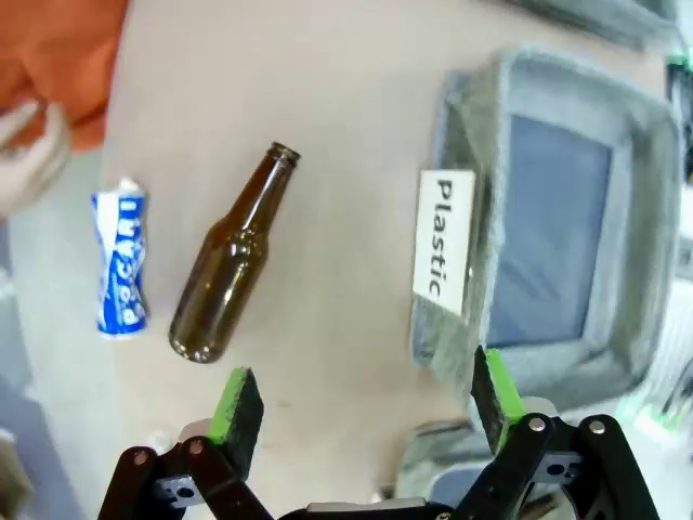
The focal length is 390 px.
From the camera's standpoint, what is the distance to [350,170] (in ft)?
1.085

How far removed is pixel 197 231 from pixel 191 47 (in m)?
0.172

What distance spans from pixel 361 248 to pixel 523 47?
21.2 cm

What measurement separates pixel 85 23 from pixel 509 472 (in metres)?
0.429

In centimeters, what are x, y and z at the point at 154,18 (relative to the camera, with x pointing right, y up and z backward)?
(-18.4, 23.6, -28.9)

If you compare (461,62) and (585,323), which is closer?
(461,62)

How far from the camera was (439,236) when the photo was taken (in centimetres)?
30.8

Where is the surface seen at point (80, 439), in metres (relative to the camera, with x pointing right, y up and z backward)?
(-1.216, -0.788, -1.368)

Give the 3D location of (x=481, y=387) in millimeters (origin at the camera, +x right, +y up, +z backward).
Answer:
(47, -42, -127)

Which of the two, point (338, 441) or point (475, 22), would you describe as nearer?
point (475, 22)

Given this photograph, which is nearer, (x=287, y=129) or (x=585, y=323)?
(x=287, y=129)

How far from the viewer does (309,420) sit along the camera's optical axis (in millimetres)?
380

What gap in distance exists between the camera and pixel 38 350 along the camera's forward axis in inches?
50.01

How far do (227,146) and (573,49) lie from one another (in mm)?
356

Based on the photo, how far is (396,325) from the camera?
362mm

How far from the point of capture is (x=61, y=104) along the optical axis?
11.72 inches

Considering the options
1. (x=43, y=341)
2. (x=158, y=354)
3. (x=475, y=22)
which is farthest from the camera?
(x=43, y=341)

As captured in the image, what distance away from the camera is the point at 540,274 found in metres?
0.351

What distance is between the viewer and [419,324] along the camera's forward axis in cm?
35.7

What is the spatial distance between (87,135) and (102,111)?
0.043 m

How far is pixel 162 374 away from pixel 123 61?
1.037 ft

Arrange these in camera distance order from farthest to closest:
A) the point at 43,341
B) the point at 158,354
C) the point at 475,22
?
the point at 43,341 → the point at 158,354 → the point at 475,22

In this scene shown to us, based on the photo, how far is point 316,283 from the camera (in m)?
0.351
